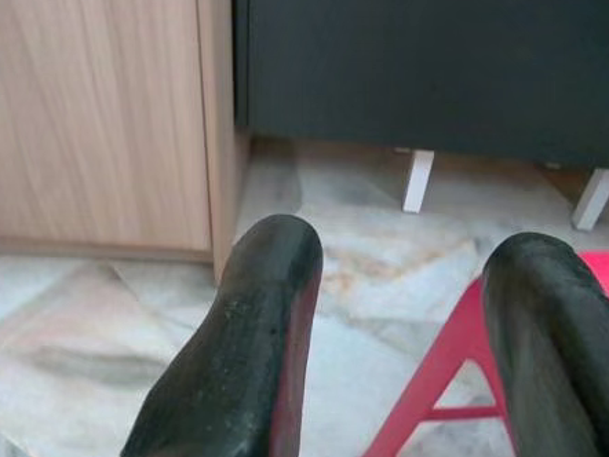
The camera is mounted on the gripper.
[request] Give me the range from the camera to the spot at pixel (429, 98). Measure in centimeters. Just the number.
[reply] 90.4
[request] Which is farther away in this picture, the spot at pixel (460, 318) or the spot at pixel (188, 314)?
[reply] spot at pixel (188, 314)
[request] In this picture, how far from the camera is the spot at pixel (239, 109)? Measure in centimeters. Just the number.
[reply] 92.8
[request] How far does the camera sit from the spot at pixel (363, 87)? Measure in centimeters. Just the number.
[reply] 89.7
